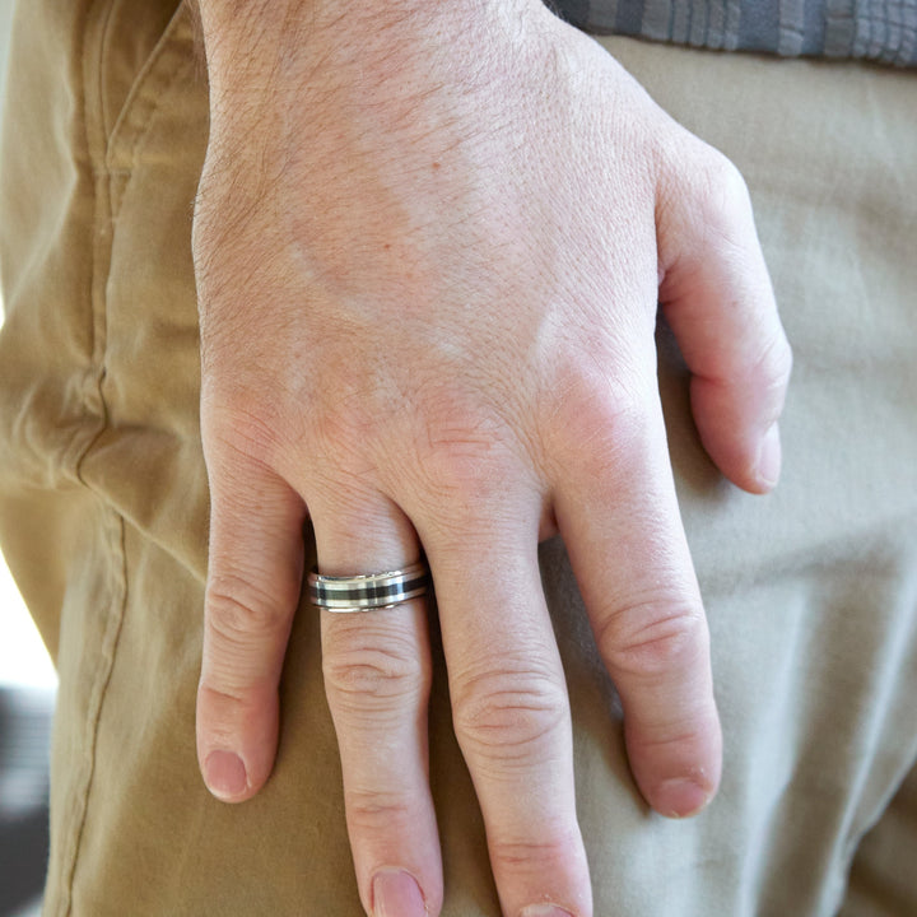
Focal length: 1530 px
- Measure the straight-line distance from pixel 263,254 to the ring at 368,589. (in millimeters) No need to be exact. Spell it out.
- sixty-five millimetres
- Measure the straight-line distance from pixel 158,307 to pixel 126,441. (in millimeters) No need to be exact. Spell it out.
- twenty-nine millimetres
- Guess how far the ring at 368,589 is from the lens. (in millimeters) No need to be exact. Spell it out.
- two hundred seventy-nine millimetres
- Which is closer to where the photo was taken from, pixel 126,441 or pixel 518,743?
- pixel 518,743
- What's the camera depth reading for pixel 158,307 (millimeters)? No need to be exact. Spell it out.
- three hundred twenty-one millimetres
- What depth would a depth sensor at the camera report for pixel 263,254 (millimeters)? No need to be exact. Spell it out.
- two hundred eighty-five millimetres
